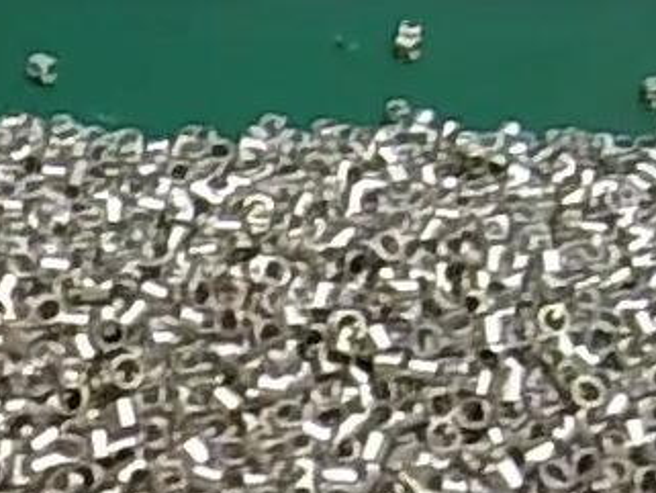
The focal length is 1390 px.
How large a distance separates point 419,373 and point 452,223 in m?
0.063

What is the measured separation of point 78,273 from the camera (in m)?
0.461

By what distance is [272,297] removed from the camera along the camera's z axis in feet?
1.455

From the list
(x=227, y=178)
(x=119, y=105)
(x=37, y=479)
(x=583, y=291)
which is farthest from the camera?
(x=119, y=105)

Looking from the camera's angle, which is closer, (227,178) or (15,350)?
(15,350)

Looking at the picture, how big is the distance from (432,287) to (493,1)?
25.9 cm

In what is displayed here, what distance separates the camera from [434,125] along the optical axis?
558mm

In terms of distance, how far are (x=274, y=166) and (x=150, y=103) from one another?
8.4 cm

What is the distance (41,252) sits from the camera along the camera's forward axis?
18.58 inches

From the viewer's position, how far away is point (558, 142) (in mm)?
555

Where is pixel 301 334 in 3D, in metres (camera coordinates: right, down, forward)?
(-0.008, 0.027, 0.435)

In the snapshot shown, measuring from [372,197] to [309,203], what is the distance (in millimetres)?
31

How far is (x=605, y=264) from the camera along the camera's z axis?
480 millimetres

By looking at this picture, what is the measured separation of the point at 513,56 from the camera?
62.1cm

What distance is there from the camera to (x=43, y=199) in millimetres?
503

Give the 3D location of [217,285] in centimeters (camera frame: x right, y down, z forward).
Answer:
(-3.5, 1.2, 45.0)

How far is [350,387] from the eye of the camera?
429 millimetres

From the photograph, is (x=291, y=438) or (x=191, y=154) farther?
(x=191, y=154)

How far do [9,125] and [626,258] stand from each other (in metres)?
0.241

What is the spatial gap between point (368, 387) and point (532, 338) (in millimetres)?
55

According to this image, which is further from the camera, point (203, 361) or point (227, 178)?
point (227, 178)

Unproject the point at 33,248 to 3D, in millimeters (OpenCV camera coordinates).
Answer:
(-98, 0, 475)

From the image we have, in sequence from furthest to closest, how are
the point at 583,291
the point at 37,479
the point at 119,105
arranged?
the point at 119,105 → the point at 583,291 → the point at 37,479
